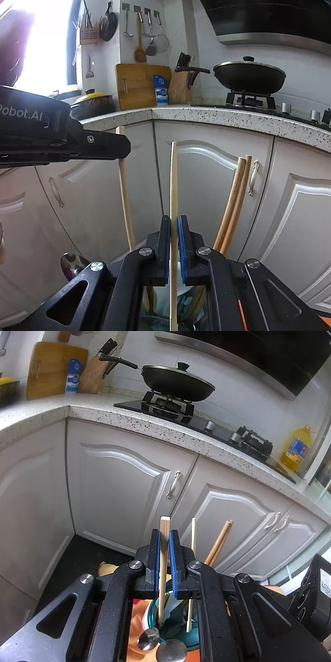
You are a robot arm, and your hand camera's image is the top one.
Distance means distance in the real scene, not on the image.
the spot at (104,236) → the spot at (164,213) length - 350 millimeters
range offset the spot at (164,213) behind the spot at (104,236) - 232 millimeters
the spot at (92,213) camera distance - 523 millimeters
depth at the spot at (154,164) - 698 millimeters
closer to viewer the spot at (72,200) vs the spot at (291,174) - the spot at (291,174)
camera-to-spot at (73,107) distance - 674 millimeters
